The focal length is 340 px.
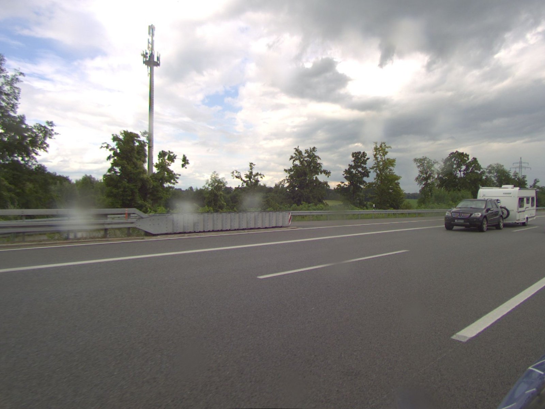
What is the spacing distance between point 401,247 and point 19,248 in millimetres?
11908

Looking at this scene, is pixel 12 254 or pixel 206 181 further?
pixel 206 181

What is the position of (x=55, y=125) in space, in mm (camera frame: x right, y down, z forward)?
(-19063, -6618, 29339)

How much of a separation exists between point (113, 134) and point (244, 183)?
46.1 ft

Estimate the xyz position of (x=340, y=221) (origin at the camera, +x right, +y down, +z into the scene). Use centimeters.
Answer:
(516, 120, 2560)

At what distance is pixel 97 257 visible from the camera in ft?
28.9

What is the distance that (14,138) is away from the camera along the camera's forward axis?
2517cm

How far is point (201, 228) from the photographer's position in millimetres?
15729

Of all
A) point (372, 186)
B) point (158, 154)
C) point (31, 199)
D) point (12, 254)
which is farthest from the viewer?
point (372, 186)

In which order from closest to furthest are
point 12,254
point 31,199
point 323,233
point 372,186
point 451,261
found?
point 451,261 < point 12,254 < point 323,233 < point 31,199 < point 372,186

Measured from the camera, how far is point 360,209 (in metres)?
38.6

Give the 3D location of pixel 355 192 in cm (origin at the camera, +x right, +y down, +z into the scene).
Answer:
(1128, -166, 4618)

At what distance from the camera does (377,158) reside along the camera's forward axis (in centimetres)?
4710

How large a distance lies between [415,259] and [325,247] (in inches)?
119

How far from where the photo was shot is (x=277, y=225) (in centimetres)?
1911

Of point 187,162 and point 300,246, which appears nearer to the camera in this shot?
point 300,246

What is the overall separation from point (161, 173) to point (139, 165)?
197cm

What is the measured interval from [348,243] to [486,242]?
5.21 m

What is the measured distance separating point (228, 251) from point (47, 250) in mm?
5521

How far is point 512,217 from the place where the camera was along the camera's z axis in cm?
2154

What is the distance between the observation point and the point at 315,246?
11174mm

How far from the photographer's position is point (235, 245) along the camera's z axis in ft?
36.6

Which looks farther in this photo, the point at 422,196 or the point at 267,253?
the point at 422,196
